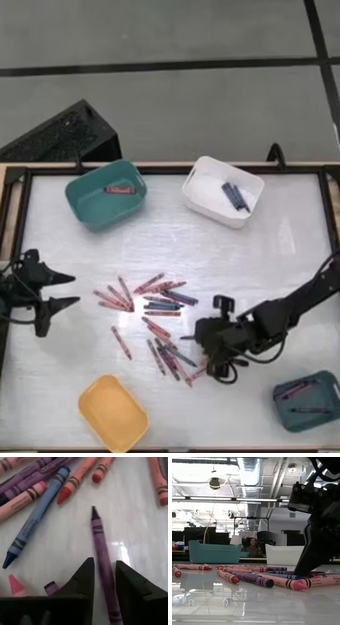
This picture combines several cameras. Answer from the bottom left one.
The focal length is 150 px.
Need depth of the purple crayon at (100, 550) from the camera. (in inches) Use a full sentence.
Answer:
The camera is separated from the purple crayon at (100, 550) by 4.4 in.
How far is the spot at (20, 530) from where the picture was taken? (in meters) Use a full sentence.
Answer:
From where the picture was taken, the spot at (20, 530) is about 0.113 m away.
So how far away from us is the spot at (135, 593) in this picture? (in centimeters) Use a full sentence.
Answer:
The camera is separated from the spot at (135, 593) by 6.4 cm.
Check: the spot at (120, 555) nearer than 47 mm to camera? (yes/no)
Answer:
No.
